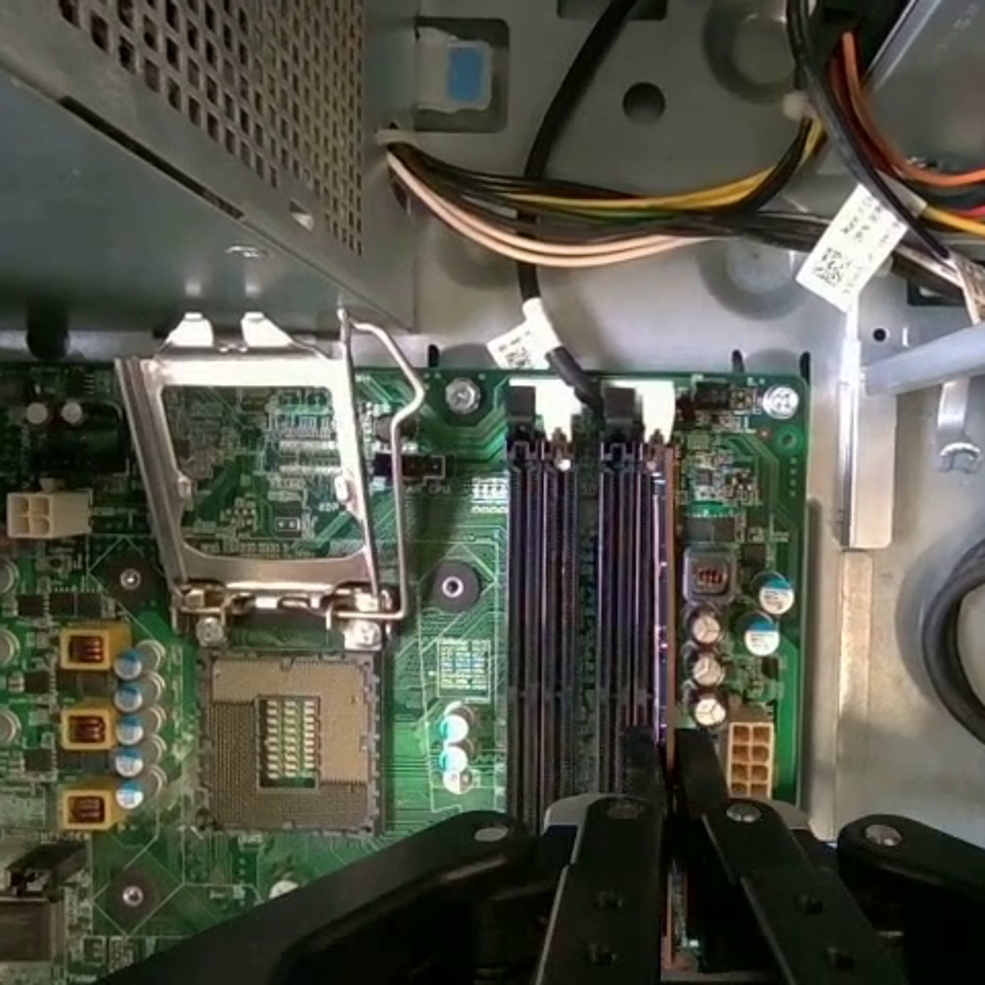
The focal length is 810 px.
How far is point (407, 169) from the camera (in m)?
0.168
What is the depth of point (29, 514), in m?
0.172
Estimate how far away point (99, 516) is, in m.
0.185
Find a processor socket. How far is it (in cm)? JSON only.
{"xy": [280, 760], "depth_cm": 18.7}
